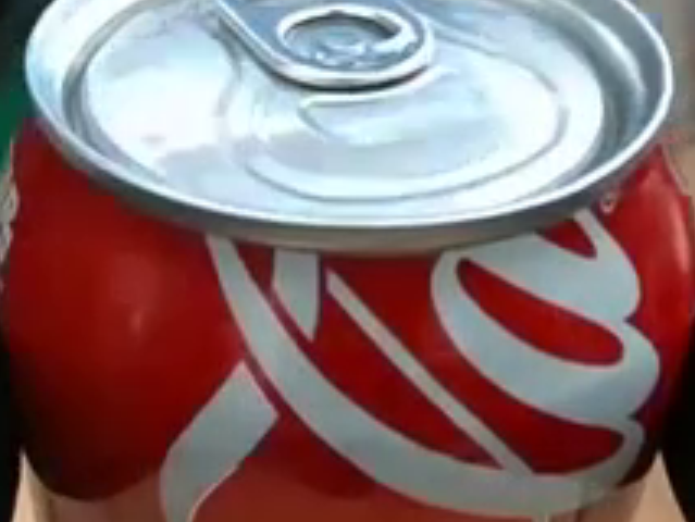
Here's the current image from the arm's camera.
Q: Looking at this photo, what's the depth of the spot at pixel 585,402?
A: 8.4 cm
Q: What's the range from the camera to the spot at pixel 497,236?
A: 7.9 cm
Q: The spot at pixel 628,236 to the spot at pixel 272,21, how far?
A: 3.7 cm
